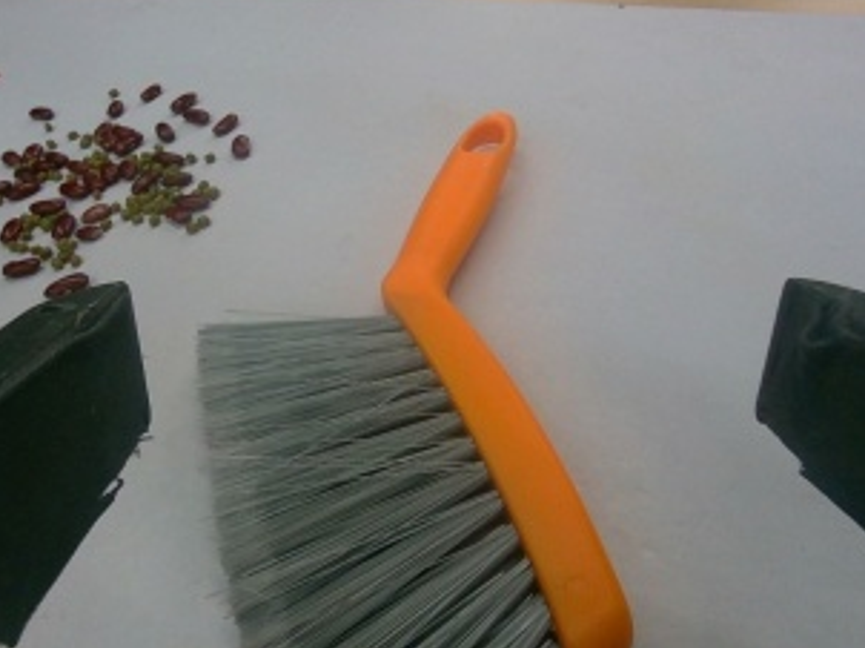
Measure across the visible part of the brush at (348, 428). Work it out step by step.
Actual size: about 7.9 cm
Edge pixels: (209, 461), (516, 390)
Size in pixels = sqrt((516 - 209)^2 + (461 - 390)^2) = 315 px
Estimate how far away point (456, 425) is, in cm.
15.3
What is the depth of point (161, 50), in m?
0.393
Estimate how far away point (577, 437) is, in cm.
16.1
